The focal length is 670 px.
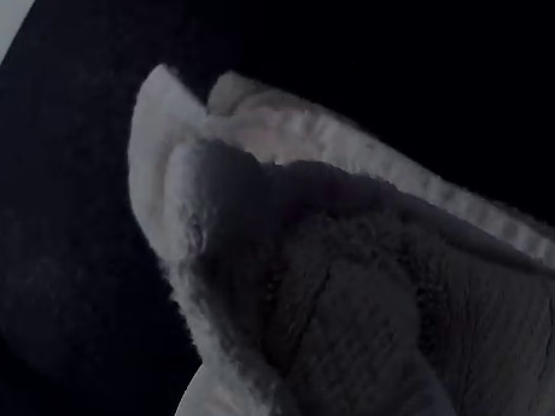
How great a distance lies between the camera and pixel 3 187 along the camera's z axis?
39.8 centimetres

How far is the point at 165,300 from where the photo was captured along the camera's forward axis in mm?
279

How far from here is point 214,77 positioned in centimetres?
28.9

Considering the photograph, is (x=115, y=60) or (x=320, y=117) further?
(x=115, y=60)

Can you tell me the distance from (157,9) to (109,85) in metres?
0.048

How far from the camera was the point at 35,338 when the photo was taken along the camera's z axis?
0.338 m

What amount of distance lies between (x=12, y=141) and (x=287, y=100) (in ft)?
0.770

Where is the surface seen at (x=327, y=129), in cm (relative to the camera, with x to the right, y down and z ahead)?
(1.7, -2.7, 22.6)

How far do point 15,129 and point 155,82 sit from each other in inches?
5.68

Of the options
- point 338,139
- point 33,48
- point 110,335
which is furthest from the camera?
point 33,48

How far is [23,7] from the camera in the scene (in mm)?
464

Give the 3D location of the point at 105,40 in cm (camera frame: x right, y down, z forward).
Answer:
(-9.9, -9.5, 35.7)

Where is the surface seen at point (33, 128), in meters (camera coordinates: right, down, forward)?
(-0.153, -0.050, 0.387)

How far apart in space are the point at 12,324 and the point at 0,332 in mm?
16

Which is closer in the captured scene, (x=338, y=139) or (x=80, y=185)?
(x=338, y=139)

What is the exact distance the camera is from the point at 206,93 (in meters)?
0.283

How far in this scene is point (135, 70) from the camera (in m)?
0.330

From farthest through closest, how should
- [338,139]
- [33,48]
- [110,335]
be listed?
[33,48], [110,335], [338,139]

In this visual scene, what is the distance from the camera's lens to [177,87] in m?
0.299

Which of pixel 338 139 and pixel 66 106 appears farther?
pixel 66 106

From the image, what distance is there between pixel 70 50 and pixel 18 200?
97 mm

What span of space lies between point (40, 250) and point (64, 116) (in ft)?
0.256

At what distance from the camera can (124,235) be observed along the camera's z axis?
1.001 feet
